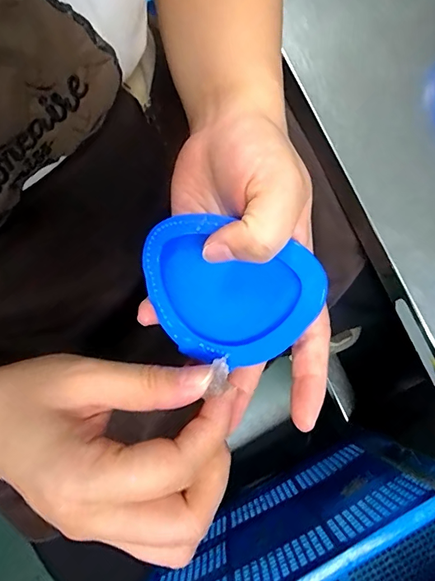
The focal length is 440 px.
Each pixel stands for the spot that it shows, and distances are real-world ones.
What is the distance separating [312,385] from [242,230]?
7.4 cm

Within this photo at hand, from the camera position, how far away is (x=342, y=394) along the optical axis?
812 millimetres

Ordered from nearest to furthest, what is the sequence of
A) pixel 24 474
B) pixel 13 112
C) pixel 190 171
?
pixel 24 474, pixel 13 112, pixel 190 171

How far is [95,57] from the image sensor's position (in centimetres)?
21.2

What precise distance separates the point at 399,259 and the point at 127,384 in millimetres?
262

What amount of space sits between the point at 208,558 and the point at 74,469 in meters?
0.756

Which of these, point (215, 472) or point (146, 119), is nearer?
point (215, 472)

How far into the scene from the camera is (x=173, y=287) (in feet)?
0.752

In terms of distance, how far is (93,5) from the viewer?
200mm

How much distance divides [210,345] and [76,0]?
16.6cm

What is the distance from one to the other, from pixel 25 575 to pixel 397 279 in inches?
60.15

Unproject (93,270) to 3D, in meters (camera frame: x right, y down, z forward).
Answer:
(-0.097, -0.016, 0.349)

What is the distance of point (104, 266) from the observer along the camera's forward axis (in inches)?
13.77

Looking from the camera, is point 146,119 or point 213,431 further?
point 146,119

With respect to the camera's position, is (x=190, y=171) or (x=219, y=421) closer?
(x=219, y=421)

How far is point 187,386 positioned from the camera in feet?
0.624

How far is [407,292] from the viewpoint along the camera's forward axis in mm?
357

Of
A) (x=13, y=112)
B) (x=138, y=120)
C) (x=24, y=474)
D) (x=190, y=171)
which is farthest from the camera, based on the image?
(x=138, y=120)

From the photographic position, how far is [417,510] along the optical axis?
0.541 metres

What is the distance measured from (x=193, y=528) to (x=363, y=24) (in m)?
0.425

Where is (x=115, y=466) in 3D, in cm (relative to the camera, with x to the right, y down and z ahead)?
(-3.8, 6.5, 16.5)

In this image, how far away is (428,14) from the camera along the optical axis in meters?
0.391

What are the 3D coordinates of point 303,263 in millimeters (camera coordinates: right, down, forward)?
(38, -12, 194)
